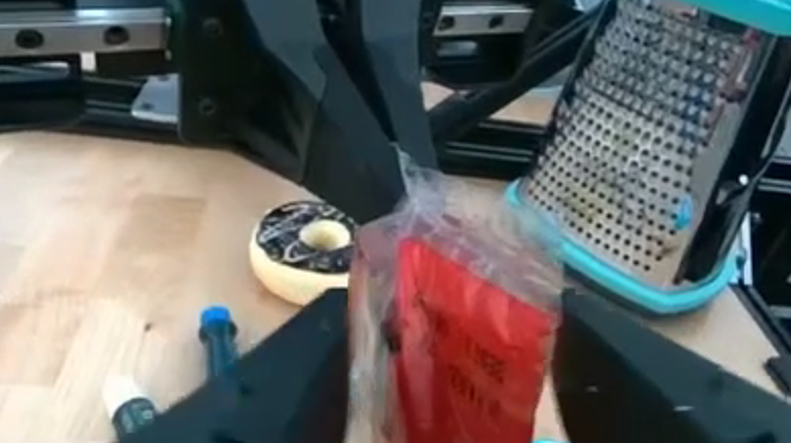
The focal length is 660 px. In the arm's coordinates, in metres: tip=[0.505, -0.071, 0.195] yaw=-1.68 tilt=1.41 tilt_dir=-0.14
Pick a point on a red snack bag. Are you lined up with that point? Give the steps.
Red snack bag: at (454, 283)
Spot straight below the gripper: (446, 310)
Gap right in the picture: about -0.003 m
Gap up in the picture: about -0.013 m (measured in the arm's xy plane; from this camera angle, the point appears above the landing spot)
Picture right, in the arm's axes = (cos(yaw), sin(yaw)) = (cos(-1.68), sin(-1.68)) = (-0.109, -0.994)
Picture up, in the arm's axes = (-sin(yaw), cos(yaw)) = (0.994, -0.109)
Move = gap right * picture right + gap up * picture up = -0.003 * (-0.109, -0.994) + (-0.013) * (0.994, -0.109) = (-0.013, 0.004) m
New position = tip + move = (0.505, -0.071) + (-0.013, 0.004) = (0.492, -0.067) m
Distance to move = sqrt((-0.013)^2 + 0.004^2) = 0.014 m
Lined up (within 0.02 m)? 0.014 < 0.02, so yes
